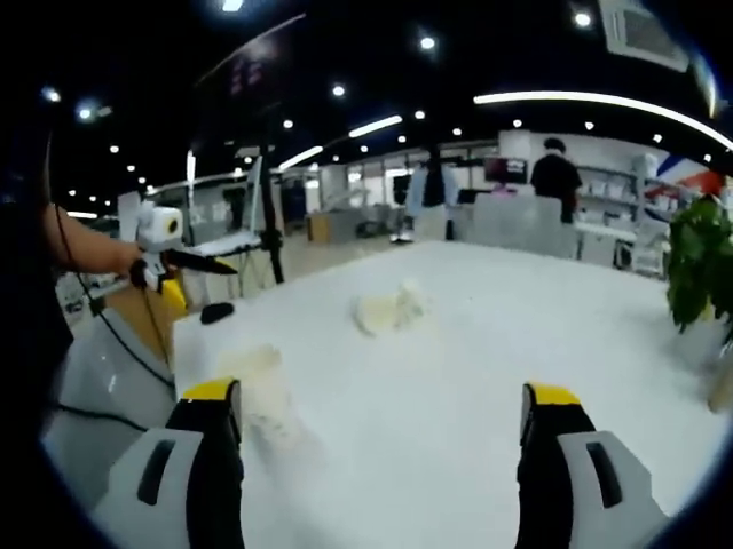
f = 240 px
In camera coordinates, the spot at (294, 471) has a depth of 17 centimetres.
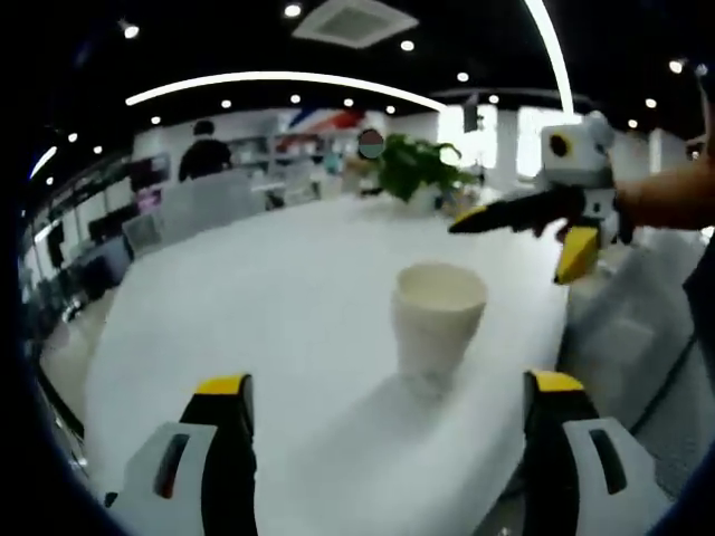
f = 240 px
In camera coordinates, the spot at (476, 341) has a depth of 27 centimetres.
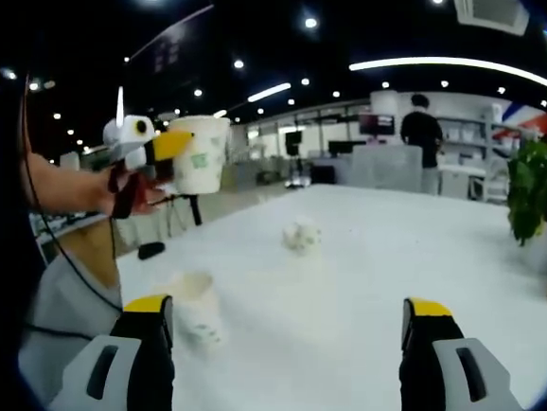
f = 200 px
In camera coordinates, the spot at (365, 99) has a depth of 474 centimetres.
